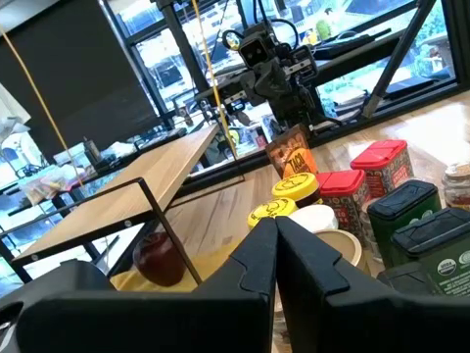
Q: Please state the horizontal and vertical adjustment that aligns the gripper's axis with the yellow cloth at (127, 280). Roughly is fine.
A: Left 18 centimetres; down 25 centimetres.
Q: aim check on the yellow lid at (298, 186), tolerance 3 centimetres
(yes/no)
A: No.
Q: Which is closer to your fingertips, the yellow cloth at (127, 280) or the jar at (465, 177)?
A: The jar.
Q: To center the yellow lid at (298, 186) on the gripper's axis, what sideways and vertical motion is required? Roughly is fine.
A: Right 5 centimetres; down 7 centimetres.
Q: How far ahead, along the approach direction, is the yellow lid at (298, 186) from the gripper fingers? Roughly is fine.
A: 22 centimetres.
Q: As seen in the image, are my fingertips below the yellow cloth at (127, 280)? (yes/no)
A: No.
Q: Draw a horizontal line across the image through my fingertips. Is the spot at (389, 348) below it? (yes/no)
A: Yes.
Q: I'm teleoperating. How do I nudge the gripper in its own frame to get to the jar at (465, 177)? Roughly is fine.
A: Right 21 centimetres; down 5 centimetres; forward 19 centimetres.
